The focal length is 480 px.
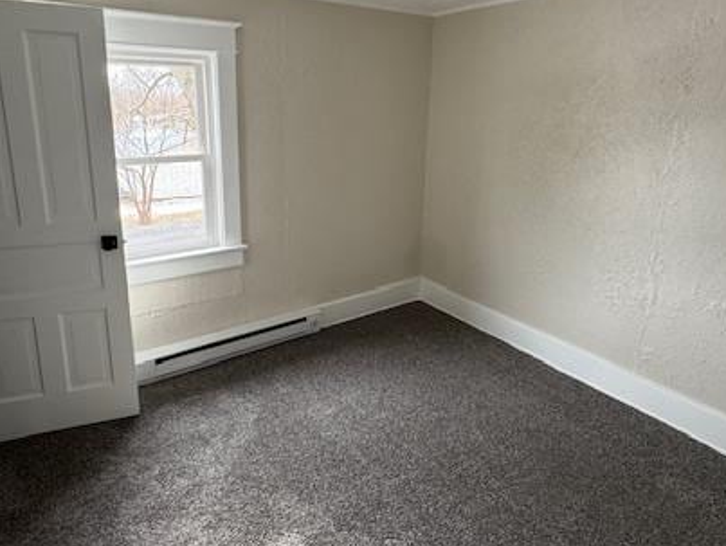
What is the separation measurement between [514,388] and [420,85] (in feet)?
7.06

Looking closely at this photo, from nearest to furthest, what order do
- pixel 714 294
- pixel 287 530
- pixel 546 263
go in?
pixel 287 530 < pixel 714 294 < pixel 546 263

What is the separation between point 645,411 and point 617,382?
182 millimetres

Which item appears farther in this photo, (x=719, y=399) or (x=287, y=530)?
(x=719, y=399)

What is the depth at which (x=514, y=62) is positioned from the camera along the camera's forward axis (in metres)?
2.84

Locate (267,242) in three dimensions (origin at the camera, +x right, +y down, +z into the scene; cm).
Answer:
(-63, -22, 307)

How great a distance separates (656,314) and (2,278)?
311 cm

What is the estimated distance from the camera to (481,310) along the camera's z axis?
3.46m

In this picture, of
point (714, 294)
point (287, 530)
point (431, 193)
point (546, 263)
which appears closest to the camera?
point (287, 530)

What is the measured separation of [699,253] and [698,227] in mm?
119

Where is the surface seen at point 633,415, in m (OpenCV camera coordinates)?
(1.39, 0.71, 2.63)

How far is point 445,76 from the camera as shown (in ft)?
10.9

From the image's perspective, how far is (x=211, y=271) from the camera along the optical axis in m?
2.88

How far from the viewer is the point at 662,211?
238 centimetres

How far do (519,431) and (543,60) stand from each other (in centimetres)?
204

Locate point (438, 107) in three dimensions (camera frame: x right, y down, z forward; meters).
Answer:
(0.56, -1.24, 3.42)

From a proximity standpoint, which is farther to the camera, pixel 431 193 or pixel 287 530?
pixel 431 193

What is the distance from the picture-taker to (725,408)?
2.37 metres

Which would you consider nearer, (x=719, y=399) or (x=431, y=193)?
(x=719, y=399)

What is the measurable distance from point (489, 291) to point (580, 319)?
67cm

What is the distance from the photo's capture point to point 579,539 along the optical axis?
6.29ft

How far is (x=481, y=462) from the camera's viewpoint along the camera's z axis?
2278mm

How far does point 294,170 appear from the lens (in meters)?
3.01
